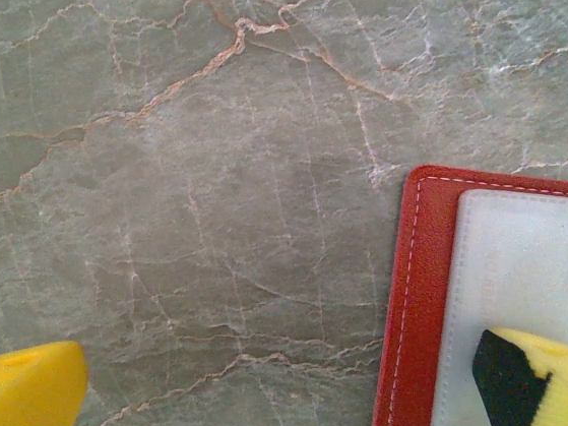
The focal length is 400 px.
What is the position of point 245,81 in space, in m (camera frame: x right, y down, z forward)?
(-0.011, -0.036, 0.108)

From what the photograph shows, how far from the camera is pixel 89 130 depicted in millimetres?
114

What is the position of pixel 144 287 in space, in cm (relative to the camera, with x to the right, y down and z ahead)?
(-4.0, 2.1, 11.4)

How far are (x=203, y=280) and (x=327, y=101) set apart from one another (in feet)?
0.195

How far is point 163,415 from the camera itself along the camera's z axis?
115 mm

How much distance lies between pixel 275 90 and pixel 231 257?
0.155ft

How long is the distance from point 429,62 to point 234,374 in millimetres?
99

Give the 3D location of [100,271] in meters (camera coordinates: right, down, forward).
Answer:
(-0.054, 0.017, 0.115)

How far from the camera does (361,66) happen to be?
105 millimetres

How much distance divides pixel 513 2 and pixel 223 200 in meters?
0.091

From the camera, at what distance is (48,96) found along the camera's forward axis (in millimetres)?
115

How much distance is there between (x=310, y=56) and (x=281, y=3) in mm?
17

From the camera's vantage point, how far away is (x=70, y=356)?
0.088 meters

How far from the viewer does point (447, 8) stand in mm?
102

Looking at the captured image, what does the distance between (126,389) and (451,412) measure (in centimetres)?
8.9

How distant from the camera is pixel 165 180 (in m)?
0.112

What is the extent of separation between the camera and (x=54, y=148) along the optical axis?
0.378 ft

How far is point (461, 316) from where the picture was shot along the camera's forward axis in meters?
0.103
